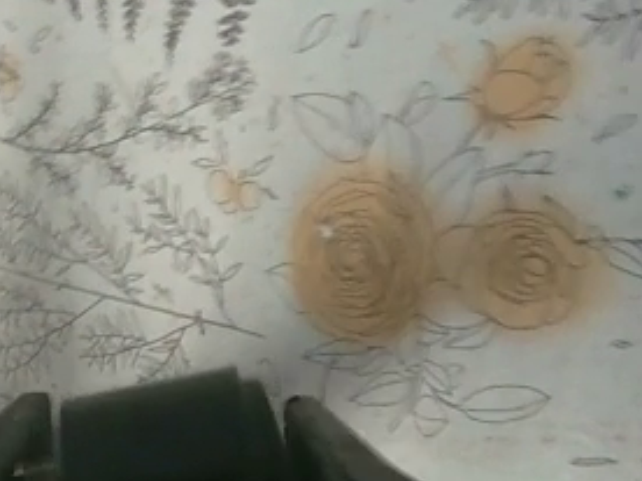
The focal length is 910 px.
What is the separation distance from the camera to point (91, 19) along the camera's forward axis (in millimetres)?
280

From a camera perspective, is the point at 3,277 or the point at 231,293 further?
the point at 3,277

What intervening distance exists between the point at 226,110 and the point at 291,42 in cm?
2.7

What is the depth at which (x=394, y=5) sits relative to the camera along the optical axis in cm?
22.1

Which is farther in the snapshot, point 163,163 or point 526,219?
point 163,163

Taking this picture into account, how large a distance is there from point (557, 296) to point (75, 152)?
6.28 inches

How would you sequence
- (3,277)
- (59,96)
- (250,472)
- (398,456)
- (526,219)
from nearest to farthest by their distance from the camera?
1. (250,472)
2. (526,219)
3. (398,456)
4. (59,96)
5. (3,277)

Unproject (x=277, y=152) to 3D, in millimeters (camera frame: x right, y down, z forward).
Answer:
(-12, -23, 242)

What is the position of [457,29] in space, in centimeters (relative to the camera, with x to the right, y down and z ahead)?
(2.9, -4.7, 21.2)

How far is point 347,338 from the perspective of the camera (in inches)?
9.17

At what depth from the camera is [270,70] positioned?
0.794 ft

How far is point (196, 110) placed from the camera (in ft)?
0.844

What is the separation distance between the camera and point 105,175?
0.918ft

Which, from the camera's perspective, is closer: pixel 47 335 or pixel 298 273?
pixel 298 273

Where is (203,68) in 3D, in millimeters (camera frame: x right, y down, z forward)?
(-33, -48, 255)

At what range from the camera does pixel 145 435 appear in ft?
0.432

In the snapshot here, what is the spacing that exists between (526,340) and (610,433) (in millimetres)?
25

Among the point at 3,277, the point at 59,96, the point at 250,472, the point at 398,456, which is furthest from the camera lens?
the point at 3,277

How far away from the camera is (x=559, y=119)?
0.658ft

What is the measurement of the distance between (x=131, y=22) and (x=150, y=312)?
87 mm

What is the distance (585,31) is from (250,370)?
0.119 metres

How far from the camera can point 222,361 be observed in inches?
10.11

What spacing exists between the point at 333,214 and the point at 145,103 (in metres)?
0.074
